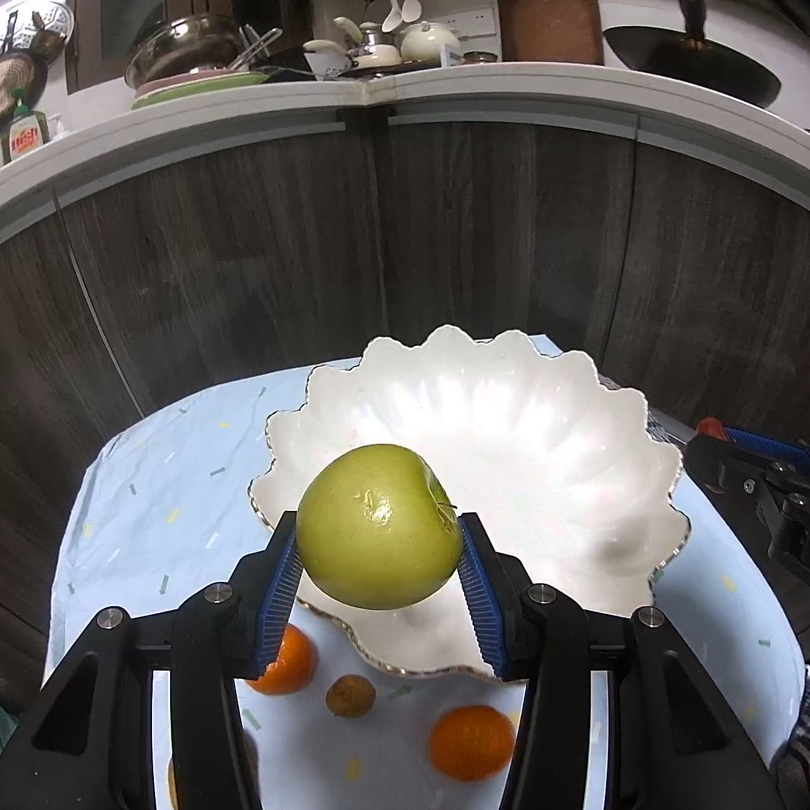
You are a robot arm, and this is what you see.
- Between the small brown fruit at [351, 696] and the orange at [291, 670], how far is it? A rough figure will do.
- approx 35 millimetres
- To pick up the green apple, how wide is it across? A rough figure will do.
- 42 millimetres wide.
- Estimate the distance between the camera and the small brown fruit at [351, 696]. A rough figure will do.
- Maybe 165 millimetres.
